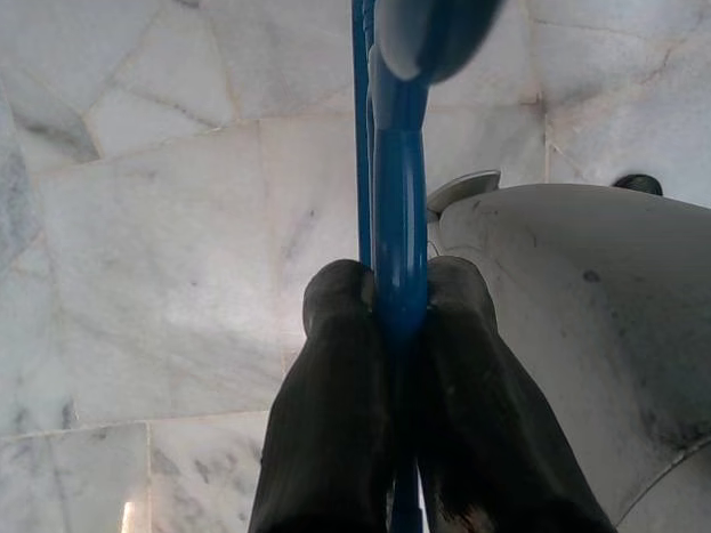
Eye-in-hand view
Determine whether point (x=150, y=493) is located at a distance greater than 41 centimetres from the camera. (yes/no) yes
